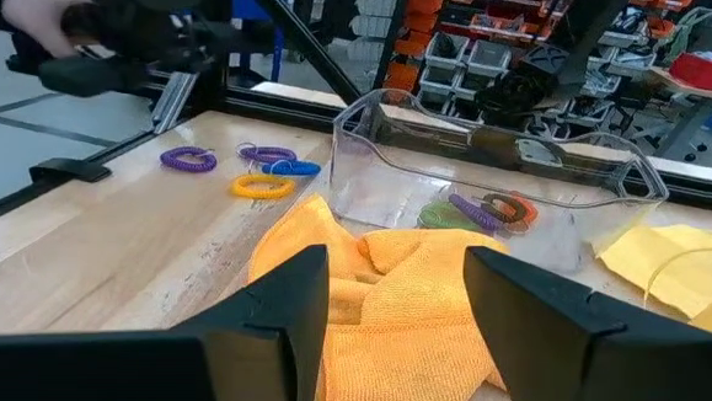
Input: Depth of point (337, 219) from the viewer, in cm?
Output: 37.7 centimeters
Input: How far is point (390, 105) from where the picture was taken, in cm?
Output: 45.0 centimeters
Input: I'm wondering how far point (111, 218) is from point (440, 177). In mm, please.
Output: 276 millimeters
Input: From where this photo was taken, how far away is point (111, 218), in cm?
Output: 32.7 centimeters
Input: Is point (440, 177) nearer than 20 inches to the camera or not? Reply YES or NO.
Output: YES
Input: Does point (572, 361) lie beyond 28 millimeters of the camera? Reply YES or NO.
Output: YES
